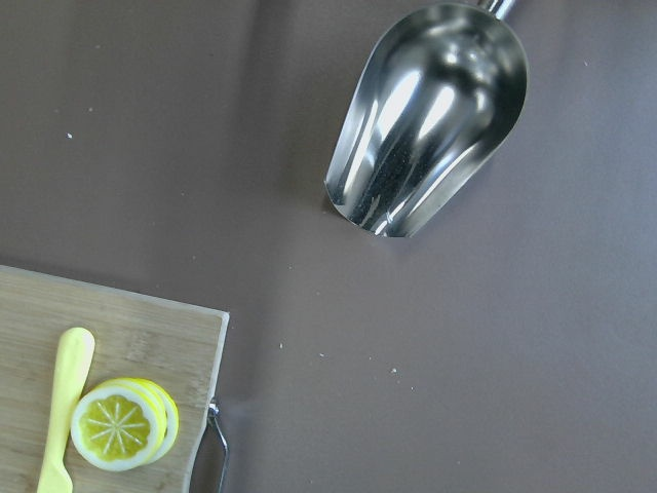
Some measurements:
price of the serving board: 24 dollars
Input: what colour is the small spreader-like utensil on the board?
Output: pale yellow
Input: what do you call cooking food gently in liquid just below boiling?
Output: simmering
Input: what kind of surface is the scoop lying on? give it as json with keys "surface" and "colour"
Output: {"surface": "smooth flat tabletop", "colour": "greyish brown"}
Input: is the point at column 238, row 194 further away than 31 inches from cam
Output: No
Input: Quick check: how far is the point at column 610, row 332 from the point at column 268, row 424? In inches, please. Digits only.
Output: 9.7
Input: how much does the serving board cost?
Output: the serving board costs 24 dollars.
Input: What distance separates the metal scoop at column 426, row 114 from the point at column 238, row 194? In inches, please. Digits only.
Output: 5.4
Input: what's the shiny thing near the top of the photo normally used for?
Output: it's normally used for scooping up dry stuff like flour, grains or ice.
